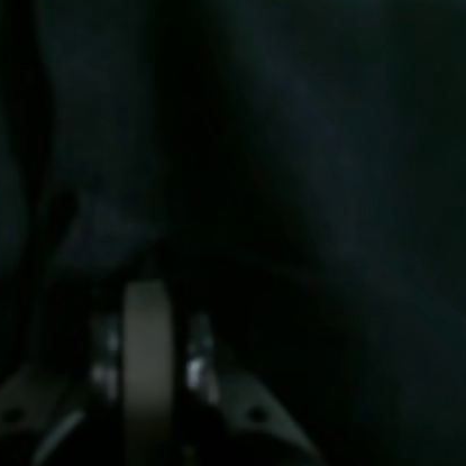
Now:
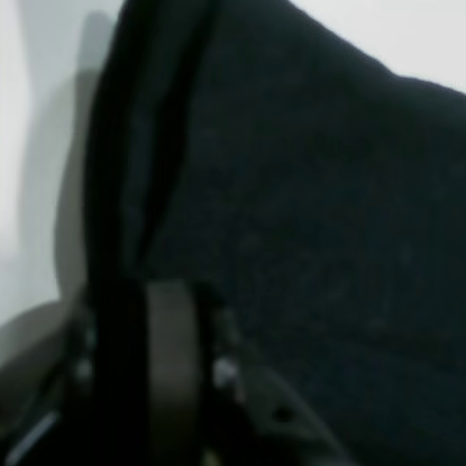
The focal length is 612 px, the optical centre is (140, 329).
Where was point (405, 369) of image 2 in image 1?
[376, 276]
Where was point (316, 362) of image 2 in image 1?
[255, 280]
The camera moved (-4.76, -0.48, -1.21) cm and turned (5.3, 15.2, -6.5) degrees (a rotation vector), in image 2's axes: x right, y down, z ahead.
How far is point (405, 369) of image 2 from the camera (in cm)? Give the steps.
Same point in image 1: (376, 276)
Lens distortion: small
Corrected for the turn = (376, 276) rotated by (-5.3, -15.2, 6.5) degrees = (204, 351)
Parallax in x = 204 - 405 = -201 px
Pixels from centre = 204 - 140 = 64 px
Depth = (focal length × move right - pixels from centre × move ahead) / parallax = (612 × (-4.76) - 64 × (-1.21)) / (-201) = (-2913.12 - (-77.44)) / (-201) = -2835.68 / (-201) = 14.1 cm
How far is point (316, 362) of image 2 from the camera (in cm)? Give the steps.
Same point in image 1: (255, 280)
Lens distortion: small
Corrected for the turn = (255, 280) rotated by (-5.3, -15.2, 6.5) degrees = (93, 341)
Parallax in x = 93 - 316 = -223 px
Pixels from centre = 93 - 140 = -47 px
Depth = (focal length × move right - pixels from centre × move ahead) / parallax = (612 × (-4.76) - (-47) × (-1.21)) / (-223) = (-2913.12 - 56.87) / (-223) = -2969.99 / (-223) = 13.3 cm
